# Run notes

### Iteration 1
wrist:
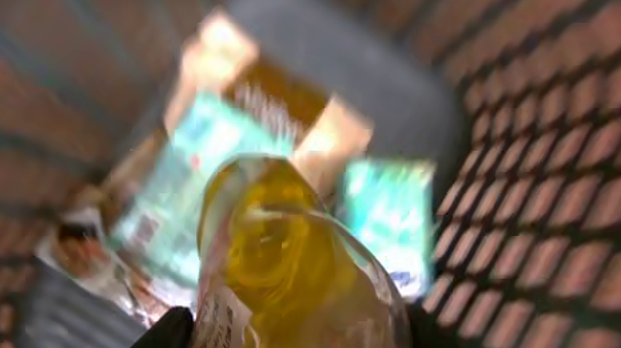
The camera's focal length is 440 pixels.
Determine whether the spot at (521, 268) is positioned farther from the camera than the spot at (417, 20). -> No

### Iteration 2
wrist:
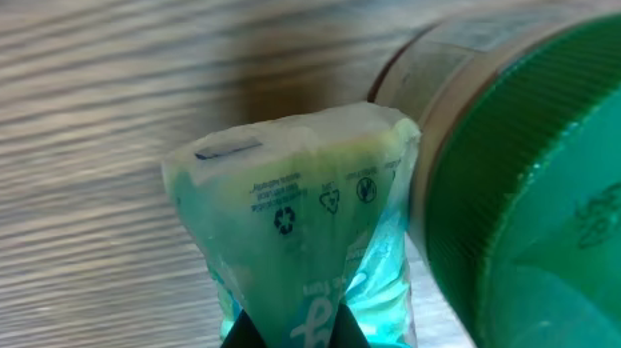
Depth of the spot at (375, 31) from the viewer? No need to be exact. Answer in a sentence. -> Along the camera's viewing axis, the spot at (375, 31) is 13cm out.
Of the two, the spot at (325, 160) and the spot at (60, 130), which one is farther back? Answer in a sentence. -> Of the spot at (325, 160) and the spot at (60, 130), the one farther from the camera is the spot at (60, 130).
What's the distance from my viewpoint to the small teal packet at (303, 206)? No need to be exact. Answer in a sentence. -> The distance between the lens and the small teal packet at (303, 206) is 8cm.
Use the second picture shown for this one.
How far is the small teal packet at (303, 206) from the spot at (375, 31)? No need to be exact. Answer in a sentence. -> The small teal packet at (303, 206) and the spot at (375, 31) sit about 7cm from each other.
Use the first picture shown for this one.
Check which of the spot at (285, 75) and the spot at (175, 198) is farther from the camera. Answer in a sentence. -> Depth comparison of the spot at (285, 75) and the spot at (175, 198): the farther is the spot at (285, 75).
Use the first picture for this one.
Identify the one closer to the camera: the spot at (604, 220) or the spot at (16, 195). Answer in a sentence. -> Between the spot at (604, 220) and the spot at (16, 195), the lens is nearest to the spot at (604, 220).
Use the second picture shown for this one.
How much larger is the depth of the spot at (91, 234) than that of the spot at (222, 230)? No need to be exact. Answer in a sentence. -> Behind the spot at (222, 230), at a greater camera distance, sits the spot at (91, 234), by 7cm.
